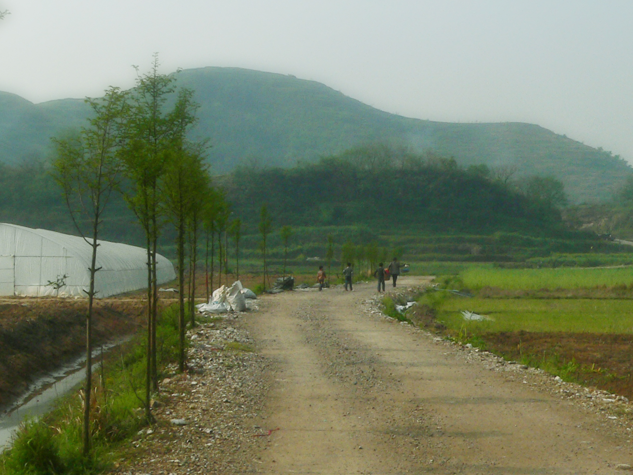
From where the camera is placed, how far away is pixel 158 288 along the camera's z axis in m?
48.9

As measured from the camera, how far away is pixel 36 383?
1871 cm

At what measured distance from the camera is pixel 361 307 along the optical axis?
29753mm

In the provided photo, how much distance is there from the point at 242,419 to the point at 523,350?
30.2ft

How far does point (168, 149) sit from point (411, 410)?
5.23 metres

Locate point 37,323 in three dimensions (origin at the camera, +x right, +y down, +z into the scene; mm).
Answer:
(-7781, 2414, 22754)

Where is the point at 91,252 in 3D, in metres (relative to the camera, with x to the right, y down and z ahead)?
(-11.84, 0.79, 42.71)

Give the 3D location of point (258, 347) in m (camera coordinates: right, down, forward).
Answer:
(-1.32, 2.50, 18.14)

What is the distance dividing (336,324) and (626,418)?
13544 millimetres

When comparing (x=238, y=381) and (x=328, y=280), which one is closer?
(x=238, y=381)

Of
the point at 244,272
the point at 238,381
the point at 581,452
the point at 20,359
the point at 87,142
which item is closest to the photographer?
the point at 581,452

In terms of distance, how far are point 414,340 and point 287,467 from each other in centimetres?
1146

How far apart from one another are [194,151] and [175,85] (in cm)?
139

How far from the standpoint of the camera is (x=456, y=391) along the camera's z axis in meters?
12.1

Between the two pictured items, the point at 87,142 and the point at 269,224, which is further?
the point at 269,224

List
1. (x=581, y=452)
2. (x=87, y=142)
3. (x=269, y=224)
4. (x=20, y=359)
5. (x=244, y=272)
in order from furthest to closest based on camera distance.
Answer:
(x=244, y=272) → (x=269, y=224) → (x=20, y=359) → (x=87, y=142) → (x=581, y=452)

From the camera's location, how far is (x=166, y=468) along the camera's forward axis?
325 inches

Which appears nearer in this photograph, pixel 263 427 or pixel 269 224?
pixel 263 427

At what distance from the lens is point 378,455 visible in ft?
27.5

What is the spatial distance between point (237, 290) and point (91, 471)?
67.7 ft

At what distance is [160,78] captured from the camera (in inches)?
502

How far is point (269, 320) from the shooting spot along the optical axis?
24704 millimetres

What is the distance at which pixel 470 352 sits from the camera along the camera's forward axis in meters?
17.1
